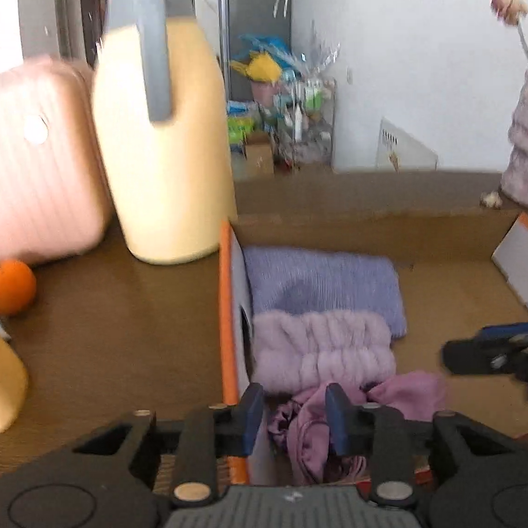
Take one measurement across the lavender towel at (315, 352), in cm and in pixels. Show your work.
Physical span: about 9.7 cm
Edge pixels: (253, 352), (391, 352)
Span in pixels = 391 - 253 = 138 px
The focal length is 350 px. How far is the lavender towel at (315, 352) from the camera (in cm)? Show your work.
Distance = focal length * physical span / span in pixels = 350 * 9.7 / 138 = 24.6 cm
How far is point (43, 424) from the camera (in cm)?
22.4
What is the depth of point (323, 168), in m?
2.034
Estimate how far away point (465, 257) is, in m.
0.369
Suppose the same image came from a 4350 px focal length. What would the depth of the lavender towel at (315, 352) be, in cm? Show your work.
Distance = focal length * physical span / span in pixels = 4350 * 9.7 / 138 = 305.8 cm
